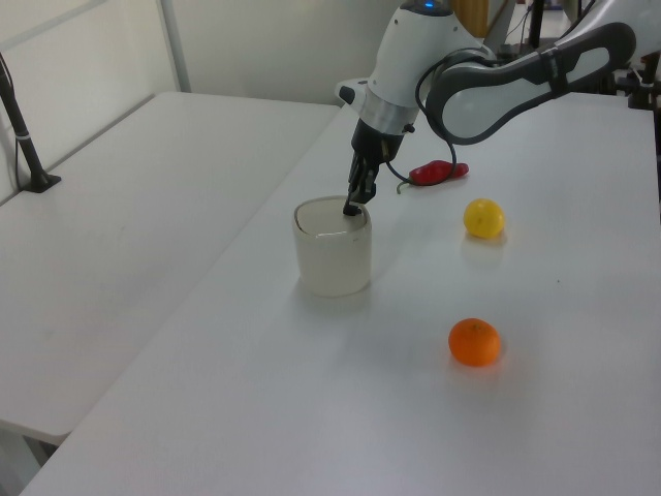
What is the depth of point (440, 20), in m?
0.826
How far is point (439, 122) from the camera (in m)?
0.816
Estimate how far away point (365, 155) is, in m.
0.959
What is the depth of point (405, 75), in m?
0.865
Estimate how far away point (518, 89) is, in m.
0.781
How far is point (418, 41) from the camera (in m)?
0.836
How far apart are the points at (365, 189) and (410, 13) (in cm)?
26.4
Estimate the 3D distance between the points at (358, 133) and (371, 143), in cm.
2.7
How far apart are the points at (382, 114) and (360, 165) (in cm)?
10.9
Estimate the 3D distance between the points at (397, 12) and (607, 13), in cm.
26.3
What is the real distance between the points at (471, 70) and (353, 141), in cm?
23.1
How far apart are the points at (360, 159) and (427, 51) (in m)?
0.221
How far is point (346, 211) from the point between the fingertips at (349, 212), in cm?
1.2
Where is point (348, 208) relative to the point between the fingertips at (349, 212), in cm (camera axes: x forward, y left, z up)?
-2.1, 0.2, 0.6
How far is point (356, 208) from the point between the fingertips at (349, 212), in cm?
2.6
